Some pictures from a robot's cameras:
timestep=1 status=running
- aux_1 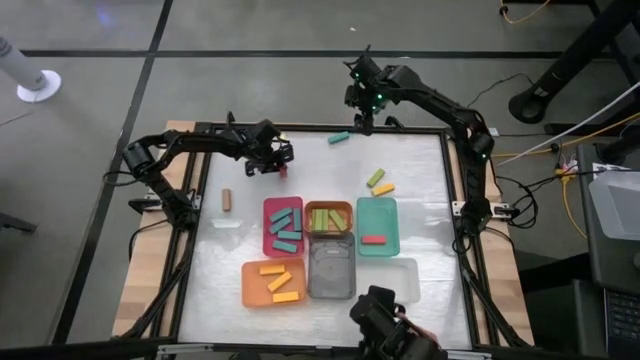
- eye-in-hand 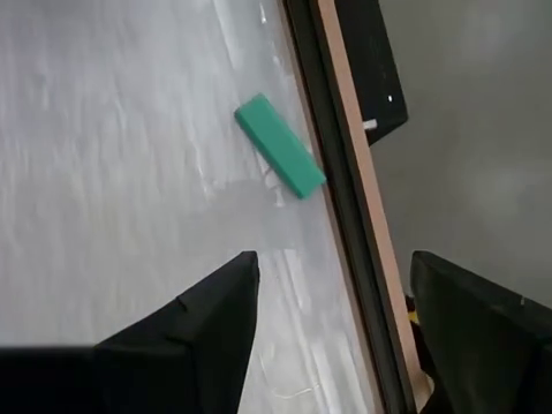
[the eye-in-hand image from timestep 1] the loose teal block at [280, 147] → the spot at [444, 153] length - 1.203 m
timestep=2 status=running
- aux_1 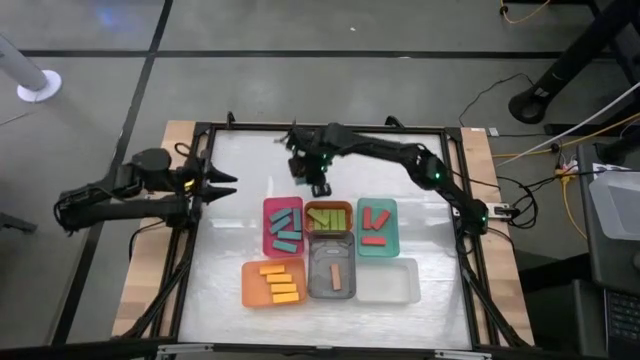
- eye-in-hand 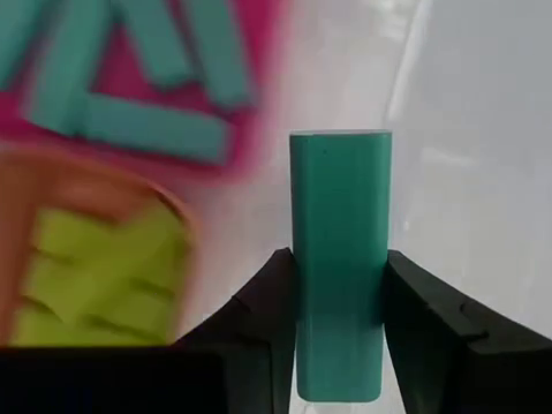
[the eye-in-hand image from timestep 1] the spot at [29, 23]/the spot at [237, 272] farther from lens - the spot at [29, 23]
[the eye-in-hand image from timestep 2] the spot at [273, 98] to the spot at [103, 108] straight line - 0.092 m
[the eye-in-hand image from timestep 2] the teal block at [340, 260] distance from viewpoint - 0.089 m
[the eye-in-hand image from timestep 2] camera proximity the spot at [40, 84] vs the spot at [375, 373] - the spot at [375, 373]
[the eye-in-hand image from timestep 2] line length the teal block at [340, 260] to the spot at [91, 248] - 0.160 m
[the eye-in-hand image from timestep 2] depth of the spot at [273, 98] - 0.216 m
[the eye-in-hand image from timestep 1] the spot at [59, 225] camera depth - 0.266 m
